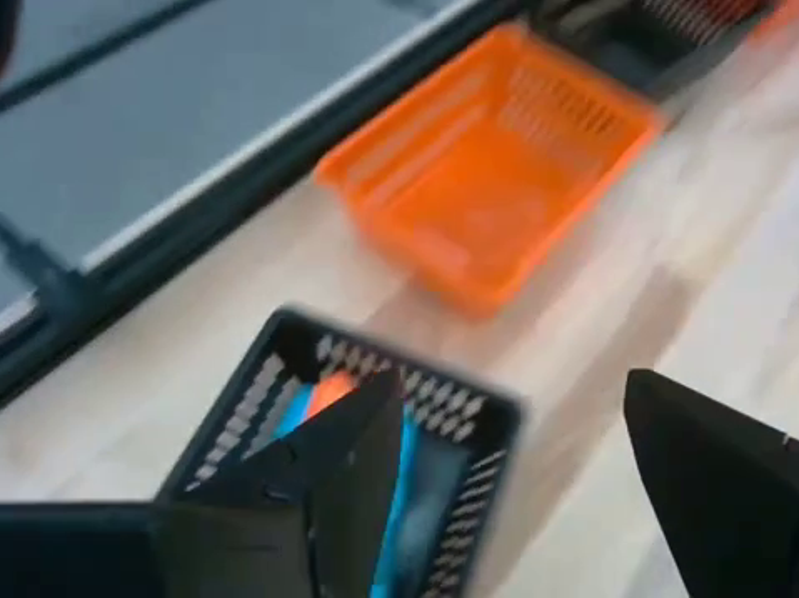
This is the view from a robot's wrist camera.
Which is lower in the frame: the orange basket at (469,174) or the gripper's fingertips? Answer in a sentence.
In the frame, the gripper's fingertips appear lower than the orange basket at (469,174).
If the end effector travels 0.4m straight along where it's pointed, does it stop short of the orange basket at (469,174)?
no
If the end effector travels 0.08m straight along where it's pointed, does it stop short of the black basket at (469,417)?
yes
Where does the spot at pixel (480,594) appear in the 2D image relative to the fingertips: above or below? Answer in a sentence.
The spot at pixel (480,594) appears below the fingertips in the 2D image.
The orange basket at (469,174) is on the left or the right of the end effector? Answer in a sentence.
In the photo, the orange basket at (469,174) is found to the left of the gripper.
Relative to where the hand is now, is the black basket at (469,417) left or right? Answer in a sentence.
To bring the tool in line with the black basket at (469,417), nudge it left.
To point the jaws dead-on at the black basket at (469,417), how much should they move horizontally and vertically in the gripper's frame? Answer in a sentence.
Aligning the claw with the black basket at (469,417) in the gripper's frame takes 0.011m to the left and 0.071m down.
